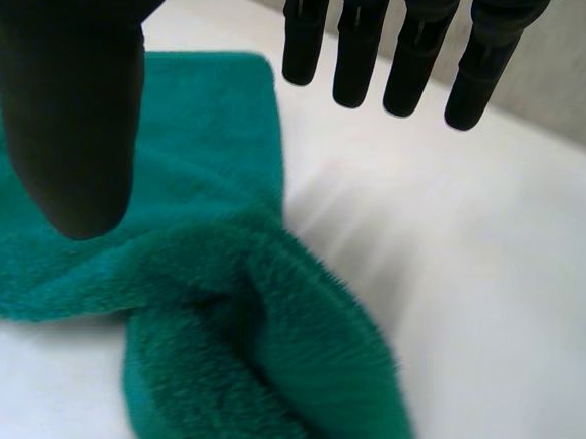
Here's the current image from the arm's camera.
Query: For my depth test, please say which of the spot at pixel column 509, row 331 and the spot at pixel column 30, row 235 is the farther object.
Result: the spot at pixel column 509, row 331
Query: Is the spot at pixel column 582, row 420 less than 30cm from the camera? Write 1 for yes and 0 for no.
Result: 1
Query: How far from the camera would you say the spot at pixel column 11, row 261 is?
Result: 17.1cm
Query: Is the spot at pixel column 546, row 257 nearer the camera than the spot at pixel column 112, row 379 is? Write 1 for yes and 0 for no.
Result: 0
Query: Measure how far the spot at pixel column 11, row 261 and the spot at pixel column 112, row 379 are from each other.
Result: 6.8cm
Query: Determine the distance from the spot at pixel column 509, row 331 to the spot at pixel column 546, row 257.
Result: 9.8cm
